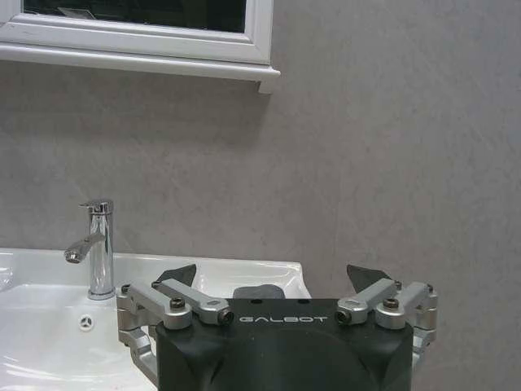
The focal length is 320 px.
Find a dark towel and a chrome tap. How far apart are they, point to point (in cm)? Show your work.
Dark towel: pixel (259, 290), depth ≈ 59.9 cm
Chrome tap: pixel (100, 248), depth ≈ 59.7 cm
Difference across the image ≈ 31.1 cm
Depth difference = 59.9 − 59.7 = 0.2 cm
Straight-line distance = √(difference across the image² + depth difference²) = √(31.1² + 0.2²) = 31.1 cm
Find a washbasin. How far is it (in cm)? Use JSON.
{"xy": [32, 270], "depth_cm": 64.6}
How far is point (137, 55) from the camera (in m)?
0.55
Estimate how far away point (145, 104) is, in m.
0.66
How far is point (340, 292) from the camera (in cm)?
72.9
